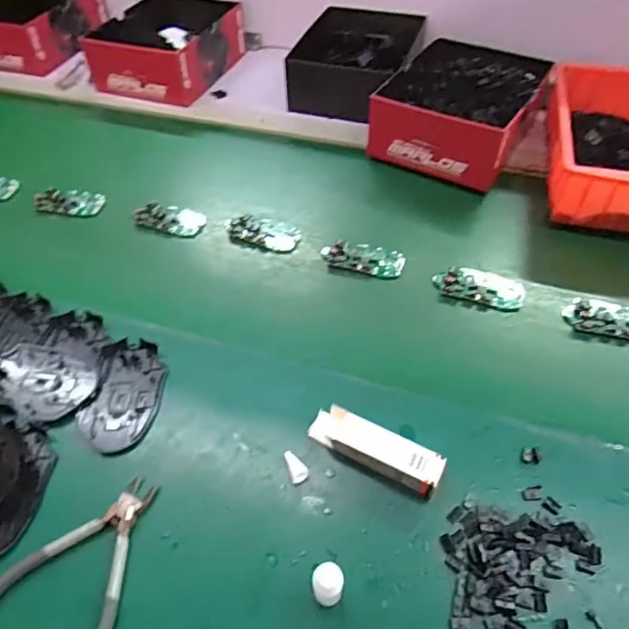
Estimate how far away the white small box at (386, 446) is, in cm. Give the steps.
Edges: (316, 416), (439, 482)
Real size ~ 12.3 cm
Size in pixels = sqrt((439 - 316)**2 + (482 - 416)**2) = 140 px
Focal length ~ 510 px
Depth = focal length * real size / size in pixels = 510 * 12.3 / 140 = 44.8 cm
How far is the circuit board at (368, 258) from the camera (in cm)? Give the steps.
Edges: (320, 250), (403, 269)
Real size ~ 10.4 cm
Size in pixels = sqrt((403 - 320)**2 + (269 - 250)**2) = 85 px
Depth = focal length * real size / size in pixels = 510 * 10.4 / 85 = 62.4 cm
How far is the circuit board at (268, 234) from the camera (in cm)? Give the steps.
Edges: (228, 224), (299, 244)
Real size ~ 9.5 cm
Size in pixels = sqrt((299 - 228)**2 + (244 - 224)**2) = 74 px
Depth = focal length * real size / size in pixels = 510 * 9.5 / 74 = 65.5 cm
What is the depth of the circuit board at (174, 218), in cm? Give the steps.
Edges: (134, 214), (204, 227)
Real size ~ 9.5 cm
Size in pixels = sqrt((204 - 134)**2 + (227 - 214)**2) = 71 px
Depth = focal length * real size / size in pixels = 510 * 9.5 / 71 = 68.2 cm
